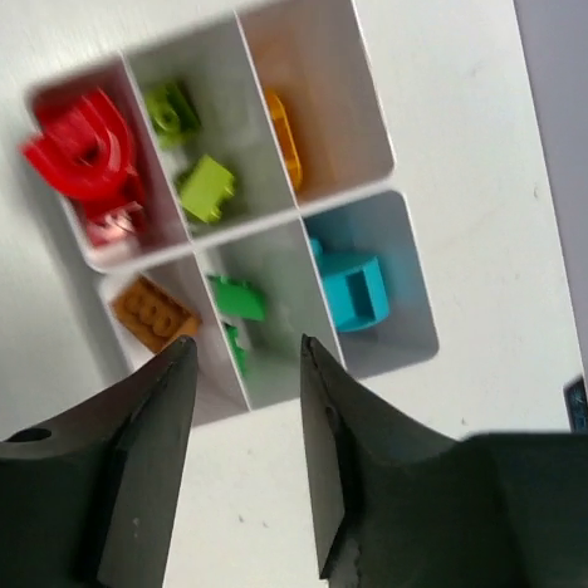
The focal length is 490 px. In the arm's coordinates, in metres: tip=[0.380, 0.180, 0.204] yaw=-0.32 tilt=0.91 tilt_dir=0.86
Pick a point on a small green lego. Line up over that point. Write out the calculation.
Small green lego: pixel (207, 185)
Spot straight below the gripper: (145, 306)
Gap right in the picture ≈ 0.030 m
Gap up in the picture ≈ 0.067 m
Picture right, in the arm's axes = (cos(yaw), sin(yaw)) = (cos(-0.32), sin(-0.32)) = (0.949, -0.315)
Picture up, in the arm's axes = (-sin(yaw), cos(yaw)) = (0.315, 0.949)
Move = gap right × picture right + gap up × picture up = 0.030 × (0.949, -0.315) + 0.067 × (0.315, 0.949) = (0.050, 0.054) m
New position = tip + move = (0.380, 0.180) + (0.050, 0.054) = (0.430, 0.234) m
Length of the move = √(0.050² + 0.054²) = 0.074 m
Lined up before moving (within 0.02 m)? 0.074 ≥ 0.02, so no
